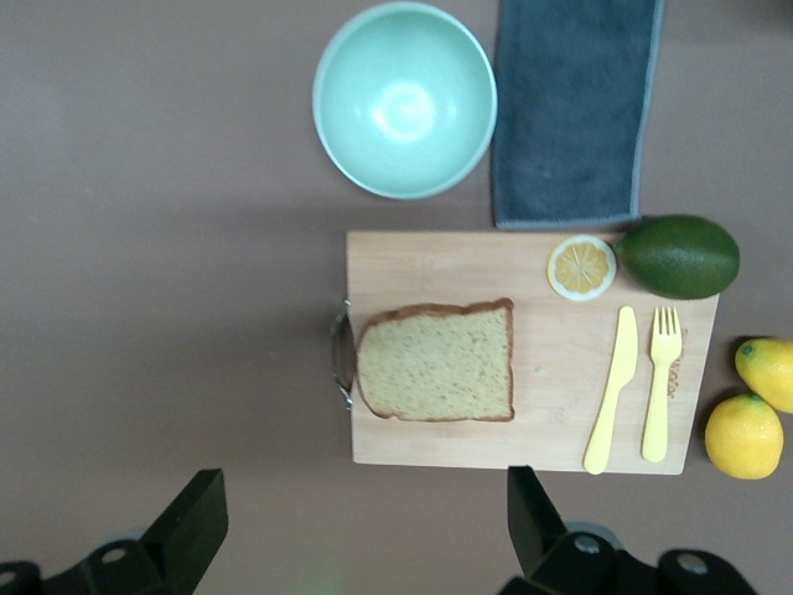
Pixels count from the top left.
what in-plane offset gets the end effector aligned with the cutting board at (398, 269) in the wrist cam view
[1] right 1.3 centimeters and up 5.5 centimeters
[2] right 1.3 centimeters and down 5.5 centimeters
1

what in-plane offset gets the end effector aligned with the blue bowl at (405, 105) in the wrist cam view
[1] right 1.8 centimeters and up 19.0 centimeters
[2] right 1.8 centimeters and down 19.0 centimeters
1

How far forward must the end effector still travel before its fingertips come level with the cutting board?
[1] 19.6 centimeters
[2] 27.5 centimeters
2

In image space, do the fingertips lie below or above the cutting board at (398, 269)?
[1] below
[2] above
1

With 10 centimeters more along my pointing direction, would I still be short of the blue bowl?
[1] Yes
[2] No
1

